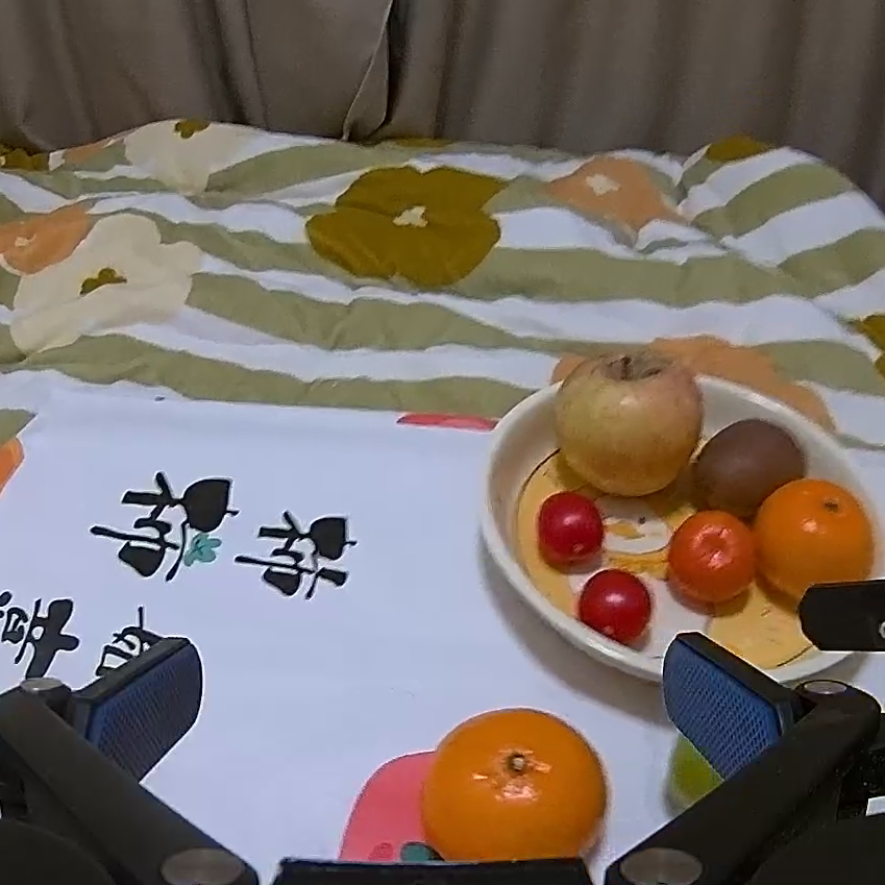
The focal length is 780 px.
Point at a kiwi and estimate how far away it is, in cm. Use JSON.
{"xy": [746, 458], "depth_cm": 34.9}
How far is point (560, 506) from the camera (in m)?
0.334
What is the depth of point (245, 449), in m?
0.408
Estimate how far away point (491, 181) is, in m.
0.968
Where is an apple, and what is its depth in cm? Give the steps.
Position in the image: (631, 411)
Opposite edges: (556, 423), (701, 423)
Size in pixels = 701 - 556 = 145 px
True size ≈ 6.8 cm
Depth = focal length * true size / size in pixels = 780 * 6.8 / 145 = 36.6 cm
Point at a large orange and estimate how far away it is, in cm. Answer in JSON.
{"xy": [515, 787], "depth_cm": 22.0}
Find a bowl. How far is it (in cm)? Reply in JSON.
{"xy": [758, 628], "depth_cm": 31.4}
